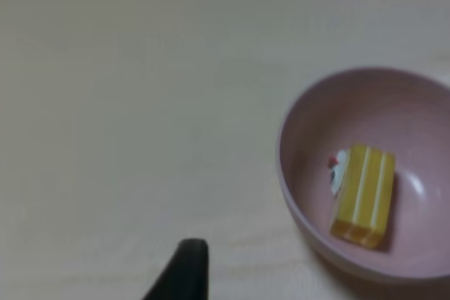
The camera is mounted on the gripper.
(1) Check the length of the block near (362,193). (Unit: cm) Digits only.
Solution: 7.2
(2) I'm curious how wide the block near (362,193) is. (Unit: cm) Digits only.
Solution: 4.0
